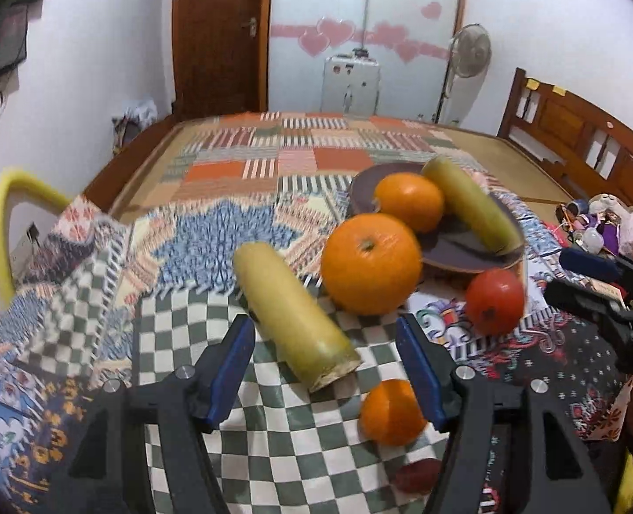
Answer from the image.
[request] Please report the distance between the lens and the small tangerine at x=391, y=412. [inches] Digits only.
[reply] 4.3
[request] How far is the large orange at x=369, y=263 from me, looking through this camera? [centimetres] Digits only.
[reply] 15.2
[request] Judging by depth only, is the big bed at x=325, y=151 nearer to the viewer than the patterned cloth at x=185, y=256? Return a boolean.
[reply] false
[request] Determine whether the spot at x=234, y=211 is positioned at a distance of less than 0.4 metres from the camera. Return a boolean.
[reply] true
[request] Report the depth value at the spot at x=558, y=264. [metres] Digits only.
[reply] 0.231
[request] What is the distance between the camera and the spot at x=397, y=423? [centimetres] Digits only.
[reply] 10.7
